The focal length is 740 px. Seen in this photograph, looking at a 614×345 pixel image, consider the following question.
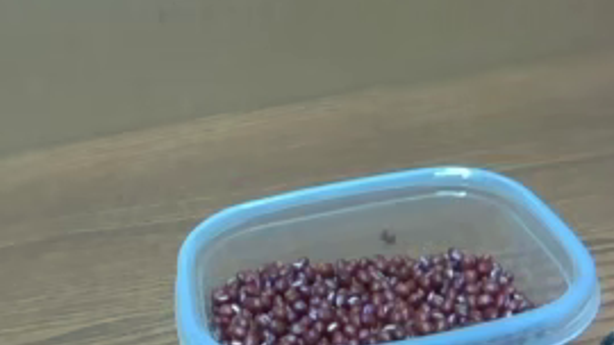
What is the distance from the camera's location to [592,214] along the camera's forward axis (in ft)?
1.460

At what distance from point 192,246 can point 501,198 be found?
0.138m

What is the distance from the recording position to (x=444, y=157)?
0.521m

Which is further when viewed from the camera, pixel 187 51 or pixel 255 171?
pixel 187 51

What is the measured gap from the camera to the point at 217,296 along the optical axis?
321mm

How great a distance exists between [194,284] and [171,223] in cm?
17.8

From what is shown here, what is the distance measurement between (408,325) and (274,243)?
0.242ft

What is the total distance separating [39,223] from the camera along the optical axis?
49.4 cm

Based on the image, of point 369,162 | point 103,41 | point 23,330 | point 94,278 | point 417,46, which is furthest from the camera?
point 417,46

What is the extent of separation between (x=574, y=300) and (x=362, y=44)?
0.388 metres

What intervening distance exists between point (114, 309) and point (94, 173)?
177 millimetres

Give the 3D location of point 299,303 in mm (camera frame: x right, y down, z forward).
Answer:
(-5, 54, 316)

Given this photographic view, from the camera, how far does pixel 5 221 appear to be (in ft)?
1.645

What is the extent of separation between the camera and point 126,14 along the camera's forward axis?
573mm

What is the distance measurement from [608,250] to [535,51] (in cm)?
28.6

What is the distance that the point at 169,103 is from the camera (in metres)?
0.615

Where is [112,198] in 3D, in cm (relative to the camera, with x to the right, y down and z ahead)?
(-13.8, 1.9, 51.3)

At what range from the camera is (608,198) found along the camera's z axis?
1.502 feet

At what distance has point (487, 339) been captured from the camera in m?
0.260

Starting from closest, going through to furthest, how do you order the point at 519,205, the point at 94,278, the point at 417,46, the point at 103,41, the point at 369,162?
the point at 519,205
the point at 94,278
the point at 369,162
the point at 103,41
the point at 417,46

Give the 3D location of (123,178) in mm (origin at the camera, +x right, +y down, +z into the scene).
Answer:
(-137, 4, 540)

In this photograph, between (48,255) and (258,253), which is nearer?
(258,253)

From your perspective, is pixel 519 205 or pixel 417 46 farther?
pixel 417 46
